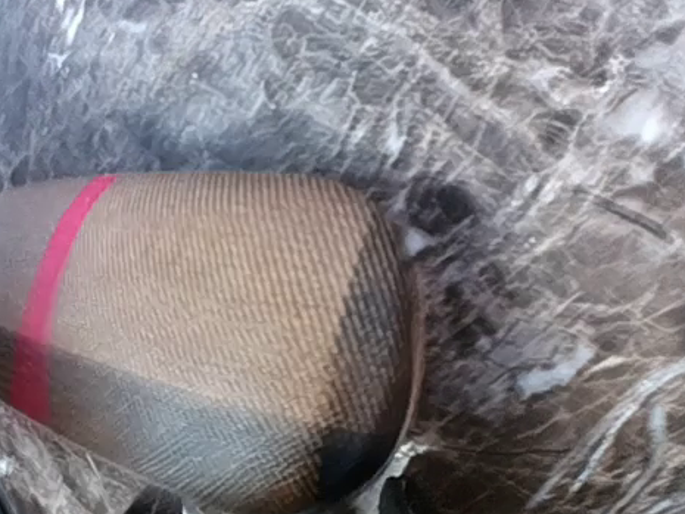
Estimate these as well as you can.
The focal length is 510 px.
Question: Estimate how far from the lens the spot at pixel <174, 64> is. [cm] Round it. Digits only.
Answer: 14

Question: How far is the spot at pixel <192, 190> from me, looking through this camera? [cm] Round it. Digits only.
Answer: 9

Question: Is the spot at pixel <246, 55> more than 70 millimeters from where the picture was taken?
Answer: yes

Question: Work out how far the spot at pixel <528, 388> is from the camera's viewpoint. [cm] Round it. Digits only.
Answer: 9

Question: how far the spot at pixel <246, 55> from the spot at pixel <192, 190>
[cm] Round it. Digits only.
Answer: 5

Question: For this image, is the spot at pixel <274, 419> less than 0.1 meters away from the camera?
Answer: yes

